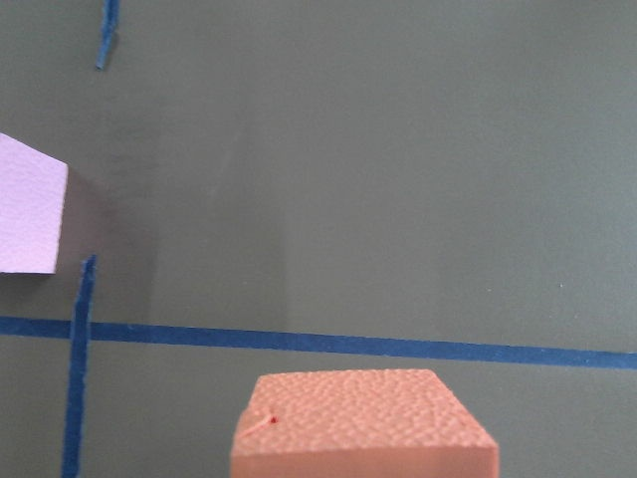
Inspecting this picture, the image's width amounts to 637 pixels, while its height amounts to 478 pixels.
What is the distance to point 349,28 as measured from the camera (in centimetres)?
28.0

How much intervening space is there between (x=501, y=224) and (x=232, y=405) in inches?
7.32

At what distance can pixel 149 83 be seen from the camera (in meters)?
0.269

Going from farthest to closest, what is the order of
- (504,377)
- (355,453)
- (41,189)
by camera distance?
(504,377)
(41,189)
(355,453)

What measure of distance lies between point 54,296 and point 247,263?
0.107 m

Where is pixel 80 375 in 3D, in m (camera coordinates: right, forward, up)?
(-0.130, 0.252, -0.074)

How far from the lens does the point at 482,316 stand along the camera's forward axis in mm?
267

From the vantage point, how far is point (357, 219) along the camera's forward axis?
0.269 metres

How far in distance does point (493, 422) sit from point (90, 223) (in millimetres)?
254

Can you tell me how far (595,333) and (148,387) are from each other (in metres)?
0.257

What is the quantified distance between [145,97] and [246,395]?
18.0cm

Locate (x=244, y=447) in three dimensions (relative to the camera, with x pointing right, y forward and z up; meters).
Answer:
(-0.016, 0.100, -0.045)

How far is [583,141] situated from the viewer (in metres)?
0.280

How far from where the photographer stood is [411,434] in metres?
0.102

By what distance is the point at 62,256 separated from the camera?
0.842 feet

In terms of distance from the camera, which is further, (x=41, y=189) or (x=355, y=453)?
(x=41, y=189)

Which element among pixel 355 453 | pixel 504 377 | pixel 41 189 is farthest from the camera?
pixel 504 377

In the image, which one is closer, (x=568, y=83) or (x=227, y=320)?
(x=227, y=320)

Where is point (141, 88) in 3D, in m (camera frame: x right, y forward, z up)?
(-0.103, 0.269, 0.089)

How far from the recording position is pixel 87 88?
267 mm

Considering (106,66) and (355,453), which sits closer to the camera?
(355,453)

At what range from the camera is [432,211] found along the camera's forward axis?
0.890 ft

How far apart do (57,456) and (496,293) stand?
260 mm
